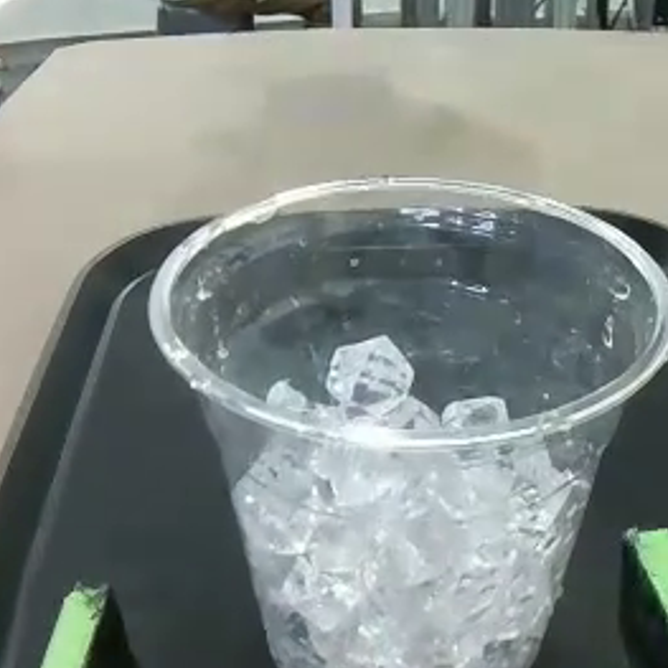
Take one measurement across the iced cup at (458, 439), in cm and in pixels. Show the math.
Physical size ~ 11.0 cm
Edge pixels: (363, 181), (538, 653)
Size in pixels = sqrt((538 - 363)**2 + (653 - 181)**2) = 503 px
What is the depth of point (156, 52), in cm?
70.1
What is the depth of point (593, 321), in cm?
17.6
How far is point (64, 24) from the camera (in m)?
3.642
